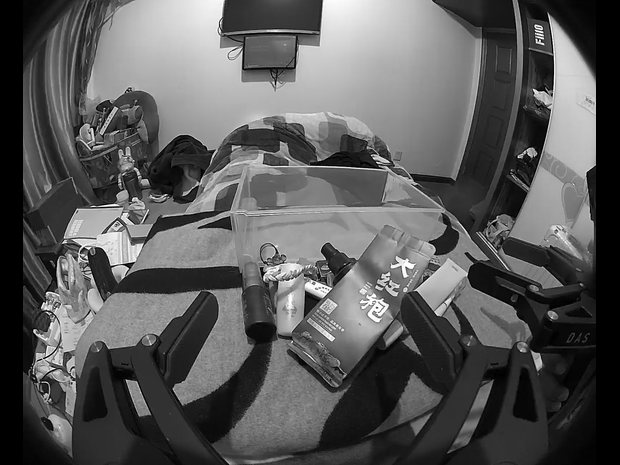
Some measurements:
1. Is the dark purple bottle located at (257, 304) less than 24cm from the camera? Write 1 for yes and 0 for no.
1
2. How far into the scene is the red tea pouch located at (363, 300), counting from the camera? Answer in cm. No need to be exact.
approx. 16cm
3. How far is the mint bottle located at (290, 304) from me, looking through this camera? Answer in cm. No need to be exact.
approx. 19cm
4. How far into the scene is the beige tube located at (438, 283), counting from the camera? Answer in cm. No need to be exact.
approx. 20cm
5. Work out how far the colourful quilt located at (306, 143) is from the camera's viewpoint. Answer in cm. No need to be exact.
approx. 91cm
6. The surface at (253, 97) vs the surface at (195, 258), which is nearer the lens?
the surface at (195, 258)
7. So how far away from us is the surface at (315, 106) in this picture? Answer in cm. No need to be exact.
approx. 160cm
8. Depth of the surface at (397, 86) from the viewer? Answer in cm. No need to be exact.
approx. 154cm
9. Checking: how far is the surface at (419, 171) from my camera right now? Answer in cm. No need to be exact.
approx. 215cm
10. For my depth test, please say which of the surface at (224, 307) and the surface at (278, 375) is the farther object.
the surface at (224, 307)
